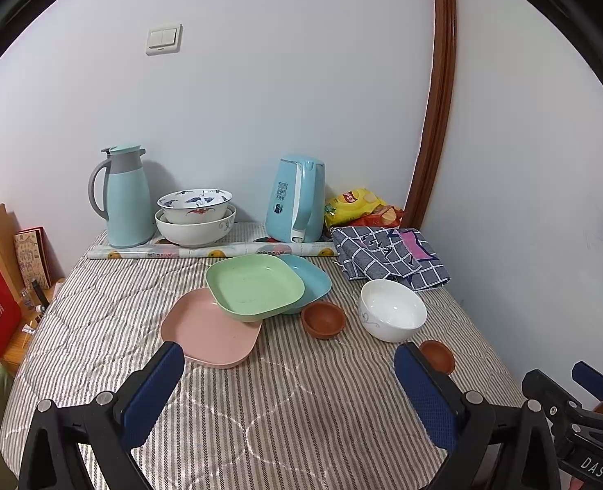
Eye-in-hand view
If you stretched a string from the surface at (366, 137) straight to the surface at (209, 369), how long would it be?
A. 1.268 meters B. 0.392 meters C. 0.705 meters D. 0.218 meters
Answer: C
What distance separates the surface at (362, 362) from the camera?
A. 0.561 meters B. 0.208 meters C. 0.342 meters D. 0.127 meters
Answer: C
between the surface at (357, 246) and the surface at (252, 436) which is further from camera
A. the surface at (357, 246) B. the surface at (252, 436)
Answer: A
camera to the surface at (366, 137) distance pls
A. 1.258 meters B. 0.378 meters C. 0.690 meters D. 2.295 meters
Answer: C
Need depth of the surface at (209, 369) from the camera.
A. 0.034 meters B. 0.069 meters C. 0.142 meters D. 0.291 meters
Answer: D
